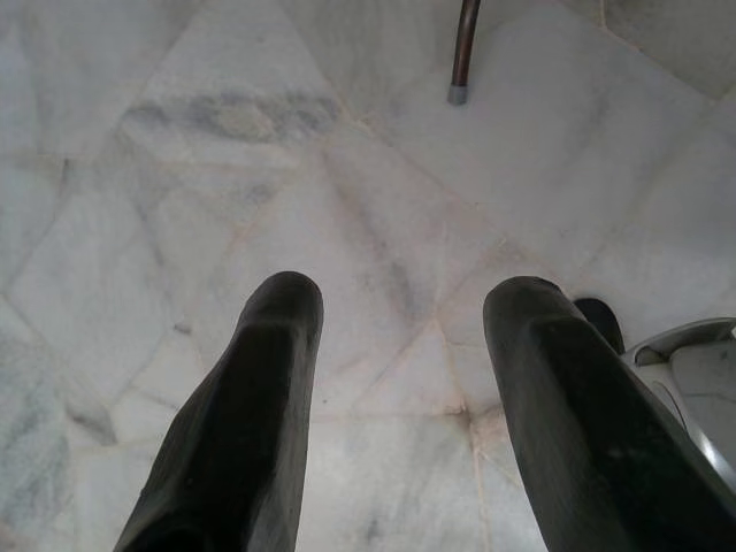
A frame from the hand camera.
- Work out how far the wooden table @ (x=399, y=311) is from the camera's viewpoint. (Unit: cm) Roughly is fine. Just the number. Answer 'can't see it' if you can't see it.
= can't see it
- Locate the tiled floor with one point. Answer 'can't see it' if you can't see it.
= (x=173, y=173)
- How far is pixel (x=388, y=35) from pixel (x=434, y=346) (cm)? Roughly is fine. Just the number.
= 43
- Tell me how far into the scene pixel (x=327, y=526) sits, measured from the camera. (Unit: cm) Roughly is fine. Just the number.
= 66
